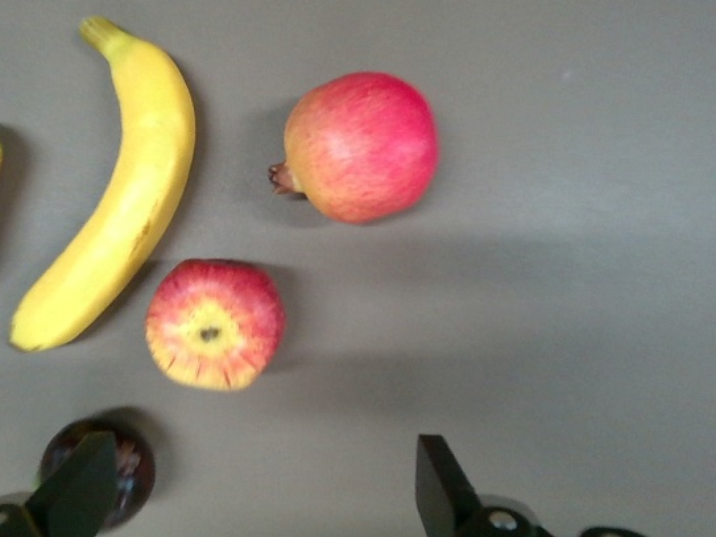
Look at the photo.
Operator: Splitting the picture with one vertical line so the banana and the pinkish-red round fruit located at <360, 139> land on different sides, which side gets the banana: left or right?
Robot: left
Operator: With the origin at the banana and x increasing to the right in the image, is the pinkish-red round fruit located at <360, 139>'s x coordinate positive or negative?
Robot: positive
